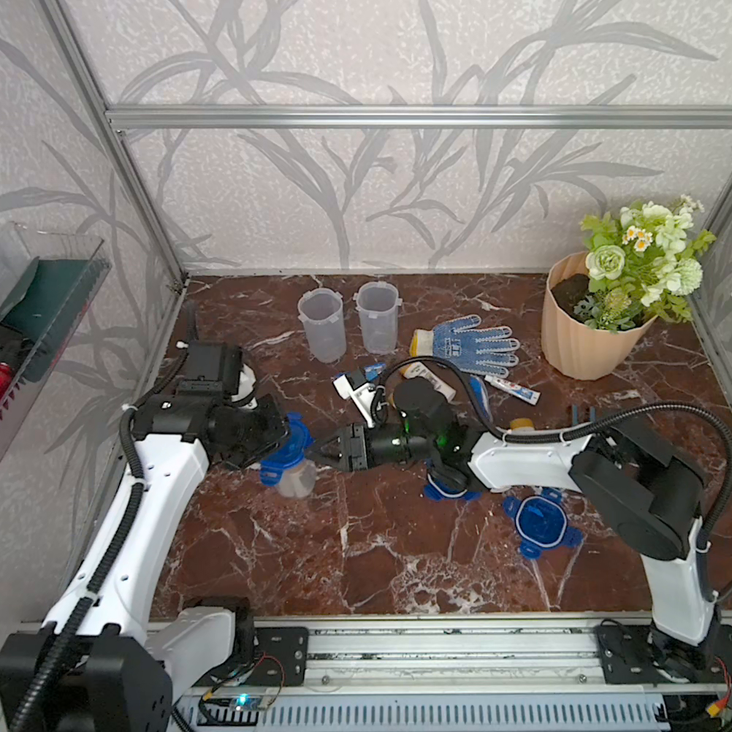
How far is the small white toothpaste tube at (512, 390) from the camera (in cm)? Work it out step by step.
Real span: about 11.4 cm
Edges: (484, 379), (541, 400)
Apparent span = sqrt((541 - 484)^2 + (400 - 379)^2) = 61 px
Focal length: about 540 px
Distance from the camera = focal length * real span / apparent span = 540 * 11.4 / 61 = 100.9 cm
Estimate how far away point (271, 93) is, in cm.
94.9
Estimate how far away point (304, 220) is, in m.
1.163
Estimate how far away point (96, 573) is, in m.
0.423
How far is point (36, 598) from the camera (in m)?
0.815
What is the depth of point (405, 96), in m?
0.957
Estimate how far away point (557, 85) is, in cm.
94.6
